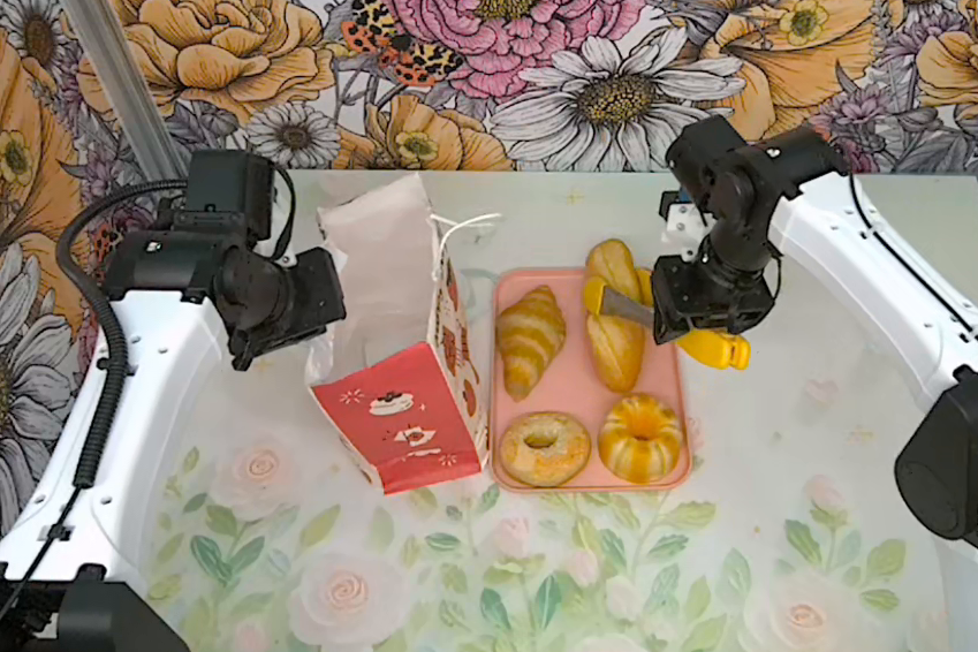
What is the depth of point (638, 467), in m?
0.929
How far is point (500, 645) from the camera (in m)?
0.842
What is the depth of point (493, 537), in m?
0.911
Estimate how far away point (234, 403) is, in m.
0.996
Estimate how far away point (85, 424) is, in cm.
47.5
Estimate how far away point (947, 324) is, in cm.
56.1
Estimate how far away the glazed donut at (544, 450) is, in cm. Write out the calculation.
Physical size ≈ 9.7 cm
Edges: (498, 450), (589, 450)
Apparent size = 589 - 498 = 91 px
Focal length ≈ 880 px
Depth = focal length * physical size / apparent size = 880 * 9.7 / 91 = 93.8 cm
